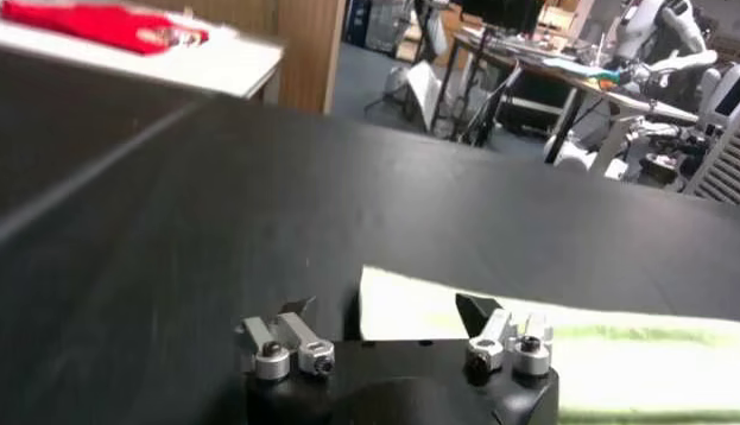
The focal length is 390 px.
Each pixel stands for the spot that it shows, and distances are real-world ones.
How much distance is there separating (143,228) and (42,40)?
53.5cm

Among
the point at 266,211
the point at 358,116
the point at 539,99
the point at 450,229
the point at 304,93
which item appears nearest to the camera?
the point at 266,211

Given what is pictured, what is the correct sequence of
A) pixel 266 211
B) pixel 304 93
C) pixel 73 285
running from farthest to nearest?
pixel 304 93, pixel 266 211, pixel 73 285

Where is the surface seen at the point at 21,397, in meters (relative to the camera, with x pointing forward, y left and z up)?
(0.176, 0.157, -0.083)

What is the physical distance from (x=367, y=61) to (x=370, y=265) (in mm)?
5403

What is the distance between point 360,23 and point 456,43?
12.306 feet

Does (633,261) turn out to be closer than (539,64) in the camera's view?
Yes

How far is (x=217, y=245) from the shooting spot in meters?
0.29

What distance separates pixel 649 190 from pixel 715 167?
1059 mm

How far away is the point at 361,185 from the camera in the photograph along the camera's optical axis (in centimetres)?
42.2

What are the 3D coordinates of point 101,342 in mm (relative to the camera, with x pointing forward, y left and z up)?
(207, 142, -69)

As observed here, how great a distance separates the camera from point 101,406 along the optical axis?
0.18 m

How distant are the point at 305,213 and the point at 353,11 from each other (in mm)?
6718

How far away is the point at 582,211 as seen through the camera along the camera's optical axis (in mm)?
491

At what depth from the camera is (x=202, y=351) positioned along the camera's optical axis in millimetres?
216

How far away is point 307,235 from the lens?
327 millimetres

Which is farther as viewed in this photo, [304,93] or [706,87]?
[706,87]

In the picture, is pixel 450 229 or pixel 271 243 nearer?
pixel 271 243

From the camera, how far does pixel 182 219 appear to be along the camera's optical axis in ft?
1.02

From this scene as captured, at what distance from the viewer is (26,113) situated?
0.40 meters

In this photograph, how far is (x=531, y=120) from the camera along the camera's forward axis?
3.88 metres

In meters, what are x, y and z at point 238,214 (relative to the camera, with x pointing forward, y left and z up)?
(0.331, 0.112, -0.001)

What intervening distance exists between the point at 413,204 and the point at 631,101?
1.50 m
